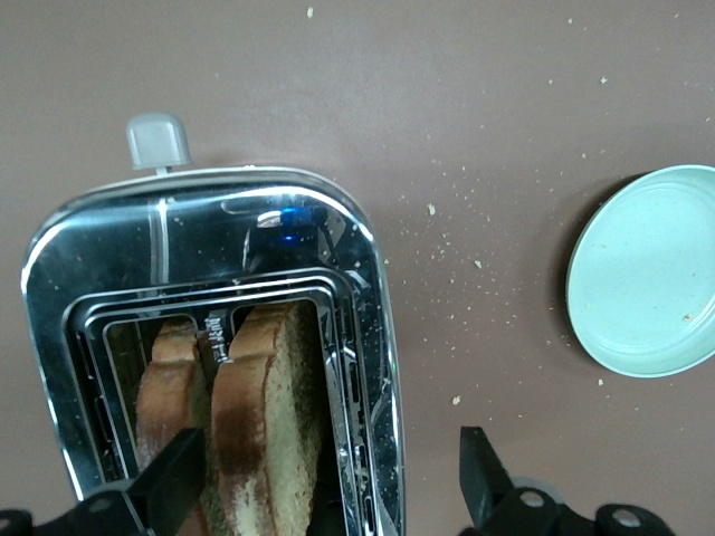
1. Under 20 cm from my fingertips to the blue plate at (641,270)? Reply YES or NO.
NO
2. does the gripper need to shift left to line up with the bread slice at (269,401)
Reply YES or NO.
YES
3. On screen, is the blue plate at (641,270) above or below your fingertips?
above
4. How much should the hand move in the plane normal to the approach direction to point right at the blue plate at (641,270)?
27.3 cm to the right / 4.3 cm up
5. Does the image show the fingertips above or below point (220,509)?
above
